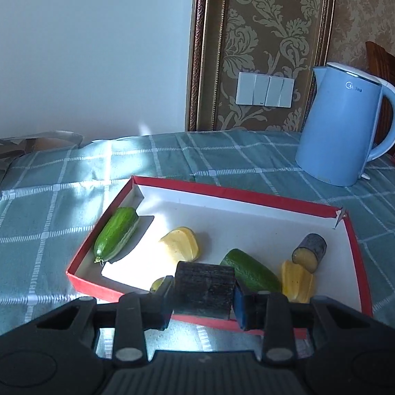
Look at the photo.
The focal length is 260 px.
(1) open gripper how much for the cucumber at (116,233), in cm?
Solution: Around 3.2 centimetres
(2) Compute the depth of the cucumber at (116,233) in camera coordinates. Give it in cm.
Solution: Around 27.5 centimetres
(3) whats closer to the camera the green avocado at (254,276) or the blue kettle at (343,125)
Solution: The green avocado
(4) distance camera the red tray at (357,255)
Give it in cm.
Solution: Around 27.3 centimetres
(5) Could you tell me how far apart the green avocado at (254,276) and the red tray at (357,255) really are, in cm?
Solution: Around 14.1 centimetres
